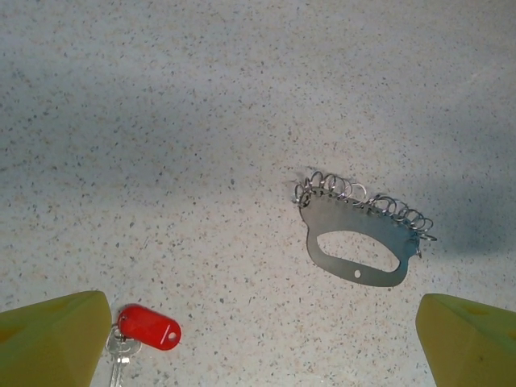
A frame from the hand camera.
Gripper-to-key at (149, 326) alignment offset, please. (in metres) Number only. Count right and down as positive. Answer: [-0.085, 0.123]
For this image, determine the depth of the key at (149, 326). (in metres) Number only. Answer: 0.235
